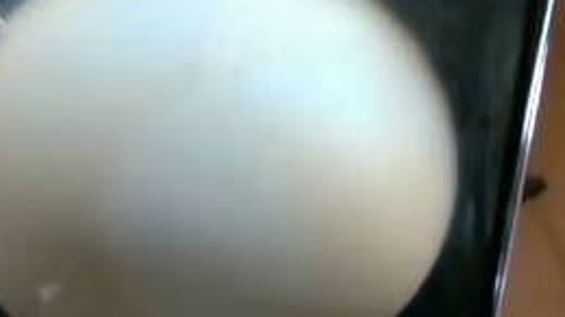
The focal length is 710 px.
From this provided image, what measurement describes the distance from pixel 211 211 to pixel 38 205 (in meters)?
0.020

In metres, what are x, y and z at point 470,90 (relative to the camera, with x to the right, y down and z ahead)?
(0.020, -0.008, 0.080)

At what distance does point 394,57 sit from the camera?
77 mm

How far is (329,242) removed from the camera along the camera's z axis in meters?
0.083

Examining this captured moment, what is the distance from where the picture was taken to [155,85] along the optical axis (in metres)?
0.075

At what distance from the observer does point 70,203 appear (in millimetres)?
79

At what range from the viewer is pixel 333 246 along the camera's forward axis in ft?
0.274

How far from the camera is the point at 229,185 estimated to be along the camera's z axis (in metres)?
0.080

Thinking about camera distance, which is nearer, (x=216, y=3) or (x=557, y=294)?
(x=216, y=3)

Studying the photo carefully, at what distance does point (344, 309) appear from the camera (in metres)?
0.087

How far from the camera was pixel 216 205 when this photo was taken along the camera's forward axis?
80 millimetres

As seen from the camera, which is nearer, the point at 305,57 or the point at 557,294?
the point at 305,57

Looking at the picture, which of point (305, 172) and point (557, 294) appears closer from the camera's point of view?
point (305, 172)

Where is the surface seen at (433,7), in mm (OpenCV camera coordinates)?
(16, -16, 76)

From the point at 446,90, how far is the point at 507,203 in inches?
0.67

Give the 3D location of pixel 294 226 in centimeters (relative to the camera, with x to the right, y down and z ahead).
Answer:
(0.1, 0.8, 8.2)

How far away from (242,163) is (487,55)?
0.029 meters

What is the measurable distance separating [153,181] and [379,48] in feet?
0.094

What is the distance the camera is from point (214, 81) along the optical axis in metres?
0.075

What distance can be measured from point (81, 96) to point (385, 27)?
3.3 cm
